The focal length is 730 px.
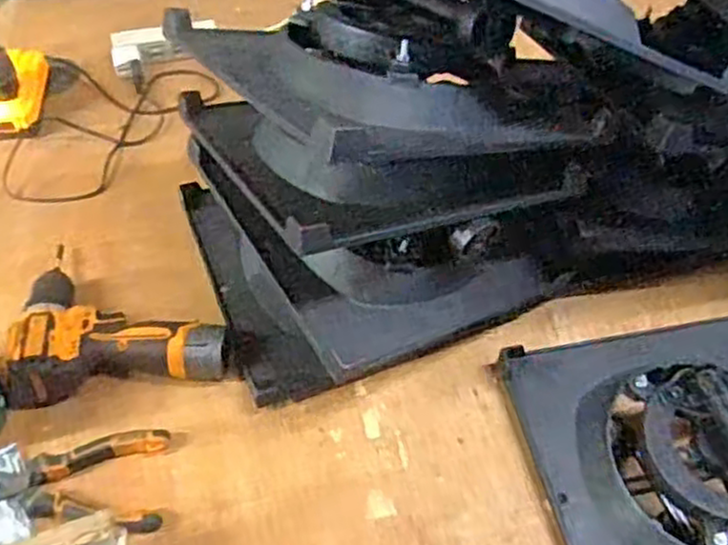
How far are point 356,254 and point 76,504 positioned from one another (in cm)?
33.0

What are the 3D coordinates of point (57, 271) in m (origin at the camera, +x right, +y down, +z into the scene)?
(-0.331, -0.001, 0.784)

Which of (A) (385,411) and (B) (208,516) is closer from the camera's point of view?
(B) (208,516)

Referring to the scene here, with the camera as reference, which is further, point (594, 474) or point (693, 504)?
point (594, 474)

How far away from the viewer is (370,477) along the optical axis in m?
0.671

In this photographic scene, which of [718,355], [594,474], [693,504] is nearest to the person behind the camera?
[693,504]

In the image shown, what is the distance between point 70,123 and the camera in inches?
36.98

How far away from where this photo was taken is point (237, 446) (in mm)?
689

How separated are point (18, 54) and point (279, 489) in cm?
66.0

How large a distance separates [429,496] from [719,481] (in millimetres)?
245

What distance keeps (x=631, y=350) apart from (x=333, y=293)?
31.8 centimetres

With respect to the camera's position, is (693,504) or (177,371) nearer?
(693,504)

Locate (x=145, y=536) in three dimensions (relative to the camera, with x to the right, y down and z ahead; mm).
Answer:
(-189, 229, 630)

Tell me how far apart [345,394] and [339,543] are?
0.146 meters

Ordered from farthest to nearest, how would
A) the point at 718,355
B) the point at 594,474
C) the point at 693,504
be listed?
the point at 718,355
the point at 594,474
the point at 693,504

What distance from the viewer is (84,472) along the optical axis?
25.73 inches

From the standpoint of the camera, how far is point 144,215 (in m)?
0.853

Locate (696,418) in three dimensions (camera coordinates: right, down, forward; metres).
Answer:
(0.287, 0.127, 0.629)

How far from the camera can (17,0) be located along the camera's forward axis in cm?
111.7

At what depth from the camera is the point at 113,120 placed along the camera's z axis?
95.0 centimetres

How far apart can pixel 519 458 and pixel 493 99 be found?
1.096ft

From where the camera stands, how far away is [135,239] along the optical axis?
0.830m

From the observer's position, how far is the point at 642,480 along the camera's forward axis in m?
0.665
